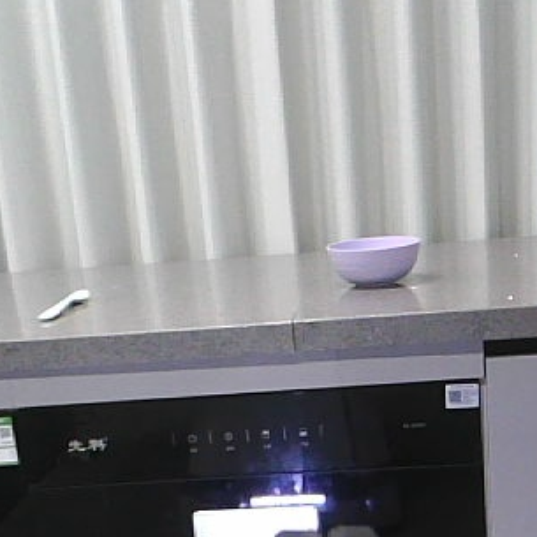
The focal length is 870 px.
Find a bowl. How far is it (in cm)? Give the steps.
Location: (368, 261)
Edges: (333, 261), (414, 261)
Size in pixels = 414 − 333 = 81 px
Real size ≈ 11.9 cm
Distance = focal length × real size ÷ size in pixels = 870 × 11.9 ÷ 81 = 127.8 cm
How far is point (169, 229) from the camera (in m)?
1.73
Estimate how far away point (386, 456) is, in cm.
108.9
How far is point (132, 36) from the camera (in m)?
1.57
